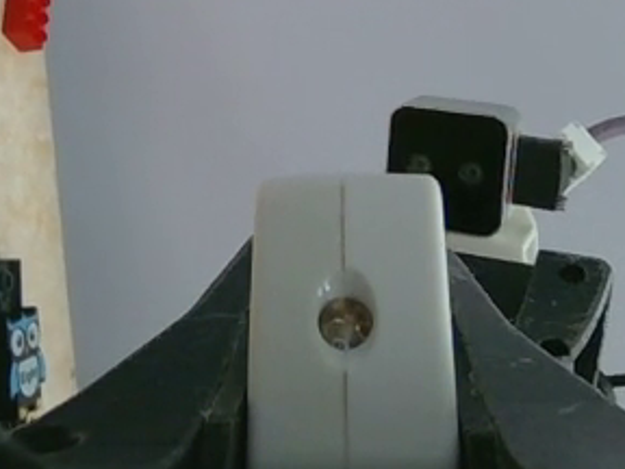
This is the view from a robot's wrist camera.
Query: What's the distance to the point at (333, 409) from the camera position?
Result: 9.0 cm
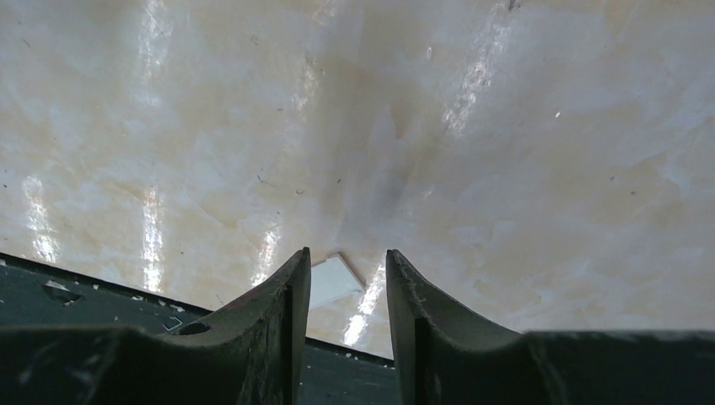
Query: What's the distance to the point at (34, 72) from the camera position?
Result: 14.0 cm
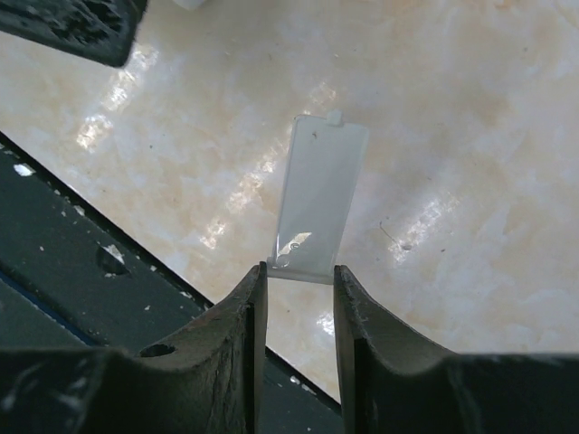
Query: What's the distance to the point at (419, 129) from the camera position?
Result: 18.4 cm
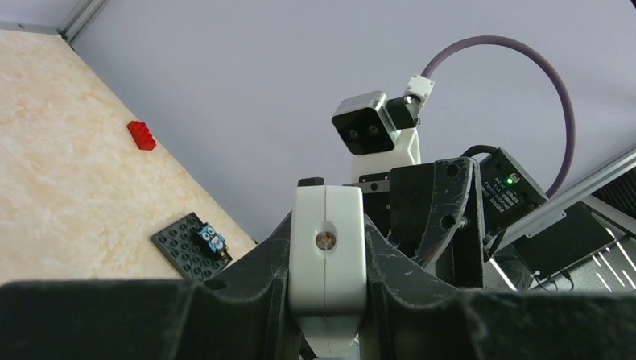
Query: What's the distance to the point at (605, 138) from the camera position?
Result: 74.2 cm
